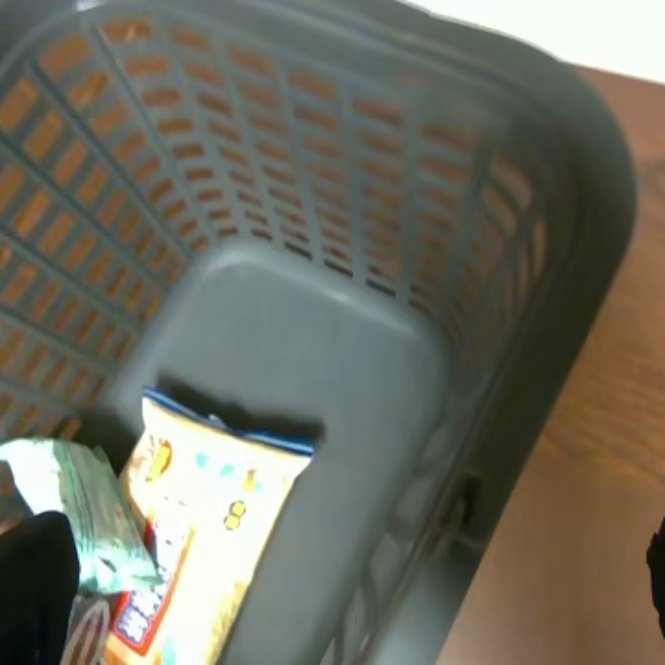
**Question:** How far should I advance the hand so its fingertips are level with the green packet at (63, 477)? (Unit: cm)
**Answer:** 22.0

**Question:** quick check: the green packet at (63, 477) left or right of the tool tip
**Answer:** left

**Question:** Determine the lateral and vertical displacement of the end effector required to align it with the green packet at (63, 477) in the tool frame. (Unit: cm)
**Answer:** 18.1 left, then 16.9 down

